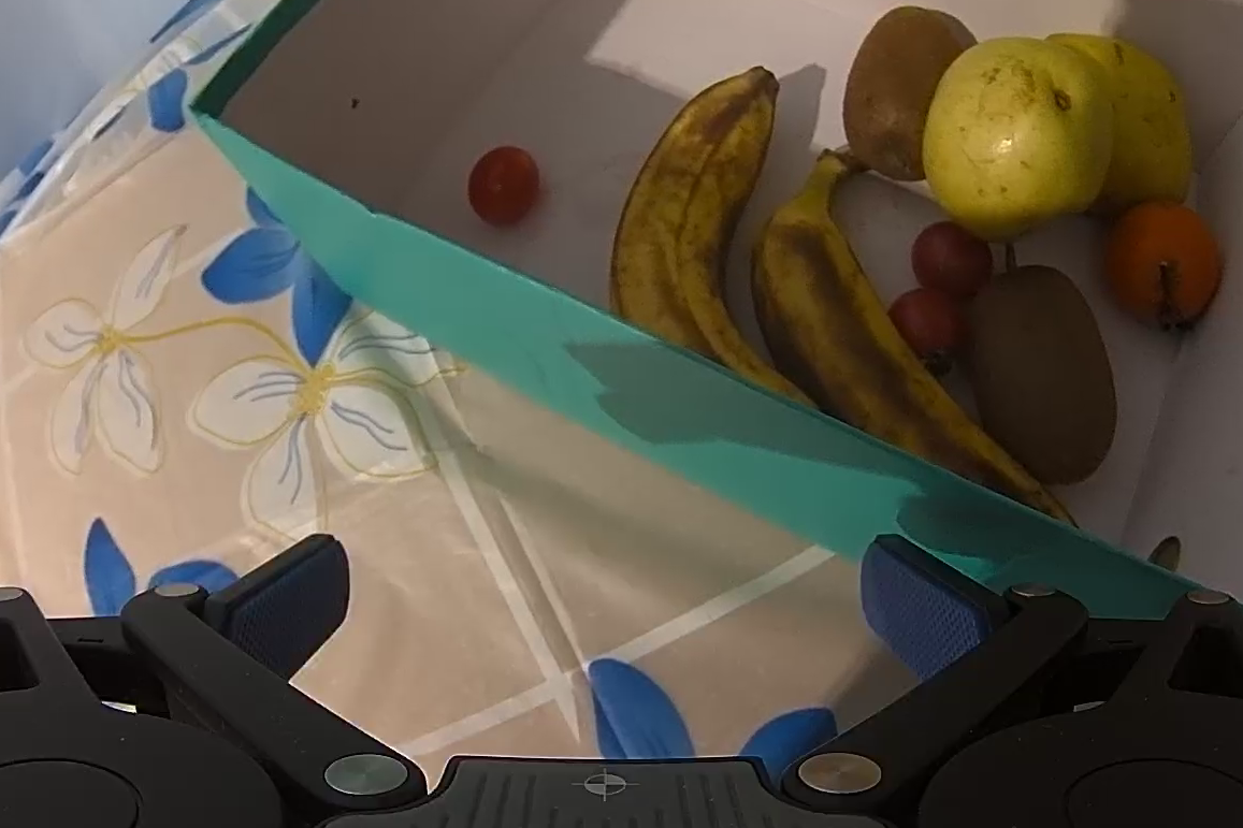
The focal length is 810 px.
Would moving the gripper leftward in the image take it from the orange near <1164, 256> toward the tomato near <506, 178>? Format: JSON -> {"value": "yes"}
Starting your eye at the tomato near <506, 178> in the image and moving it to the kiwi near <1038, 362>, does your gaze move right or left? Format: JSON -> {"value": "right"}
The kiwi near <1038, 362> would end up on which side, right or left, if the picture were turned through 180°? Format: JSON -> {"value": "left"}
